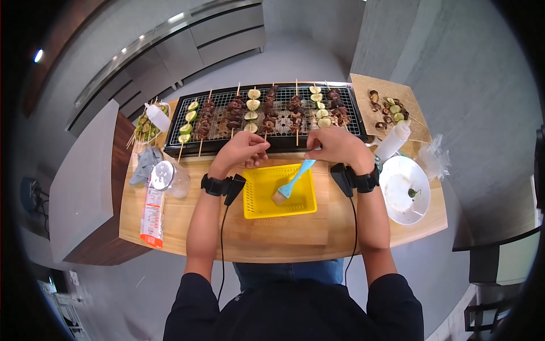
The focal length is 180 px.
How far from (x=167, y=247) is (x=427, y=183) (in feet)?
2.70

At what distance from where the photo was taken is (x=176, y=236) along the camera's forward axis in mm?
408

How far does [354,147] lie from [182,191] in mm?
482

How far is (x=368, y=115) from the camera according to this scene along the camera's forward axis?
0.50 m

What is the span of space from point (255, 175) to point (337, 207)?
225 mm

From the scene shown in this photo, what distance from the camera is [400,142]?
0.36 metres

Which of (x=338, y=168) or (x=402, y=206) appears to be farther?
(x=402, y=206)

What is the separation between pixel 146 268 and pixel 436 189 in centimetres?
183.9

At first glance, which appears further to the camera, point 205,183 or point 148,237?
point 148,237

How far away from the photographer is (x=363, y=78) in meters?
0.57

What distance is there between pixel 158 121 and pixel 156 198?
24.8cm

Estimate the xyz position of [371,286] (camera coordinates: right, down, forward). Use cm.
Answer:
(17.4, 22.7, 24.5)

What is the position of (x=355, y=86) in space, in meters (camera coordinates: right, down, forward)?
(0.271, -0.297, 0.544)

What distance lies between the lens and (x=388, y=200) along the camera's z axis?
1.401 feet

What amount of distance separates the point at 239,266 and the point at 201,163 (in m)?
0.39

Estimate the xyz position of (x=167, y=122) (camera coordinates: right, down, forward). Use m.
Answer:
(-0.386, -0.157, 0.485)

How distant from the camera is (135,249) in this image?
33.46 inches

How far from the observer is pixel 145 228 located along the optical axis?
0.41 metres

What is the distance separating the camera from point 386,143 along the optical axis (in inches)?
15.37

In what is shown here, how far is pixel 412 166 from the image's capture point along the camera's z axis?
43.4 cm

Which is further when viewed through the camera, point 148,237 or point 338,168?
point 148,237
